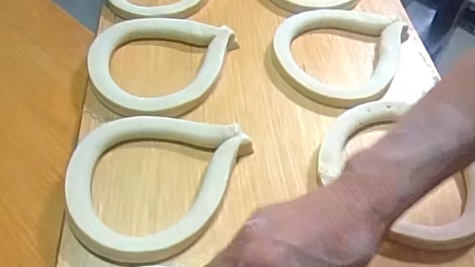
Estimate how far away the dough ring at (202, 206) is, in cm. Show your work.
Endpoints: (73, 152), (252, 152)
Physical size ≈ 16.1 cm
Size in the image = 252 - 73 = 179 px
Focal length ≈ 470 px
Distance from the camera = focal length × physical size / size in the image = 470 × 16.1 / 179 = 42.3 cm
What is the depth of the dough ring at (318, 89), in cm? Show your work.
Endpoints: (272, 39), (407, 38)
Physical size ≈ 15.8 cm
Size in the image = √((407 - 272)² + (39 - 38)²) = 135 px
Distance from the camera = focal length × physical size / size in the image = 470 × 15.8 / 135 = 55.0 cm
